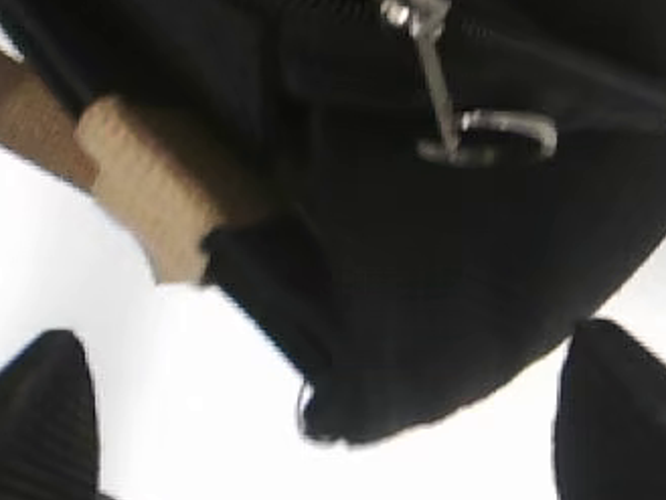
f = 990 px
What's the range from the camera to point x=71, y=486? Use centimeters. 11.2 cm
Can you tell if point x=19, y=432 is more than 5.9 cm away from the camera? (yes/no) Yes
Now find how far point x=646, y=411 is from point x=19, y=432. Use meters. 0.059 m
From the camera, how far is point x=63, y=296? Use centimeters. 40.4 cm
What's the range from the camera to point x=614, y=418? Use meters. 0.100 m
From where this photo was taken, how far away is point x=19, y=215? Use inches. 15.9 in
